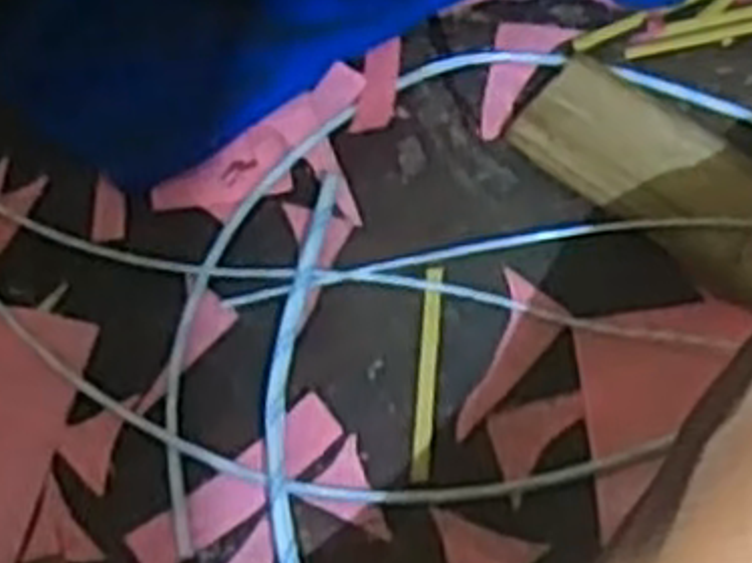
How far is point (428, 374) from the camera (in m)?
0.439
